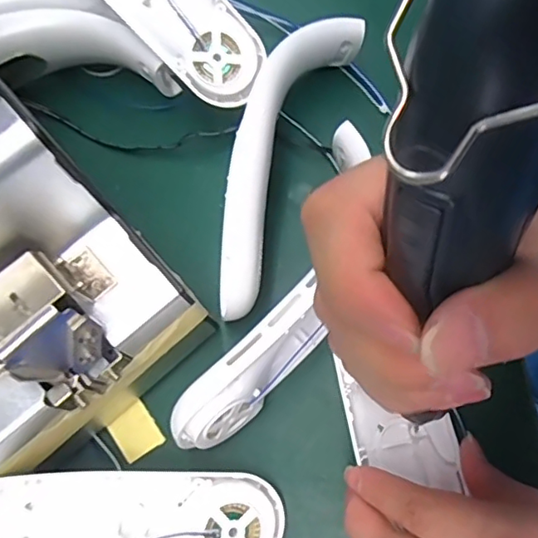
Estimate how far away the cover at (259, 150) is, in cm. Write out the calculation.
Opposite edges: (344, 16), (220, 315)
Actual size ~ 19.6 cm
Size in the image = sqrt((344 - 220)**2 + (315 - 16)**2) = 324 px
Focal length ~ 560 px
Depth = focal length * actual size / size in the image = 560 * 19.6 / 324 = 33.9 cm
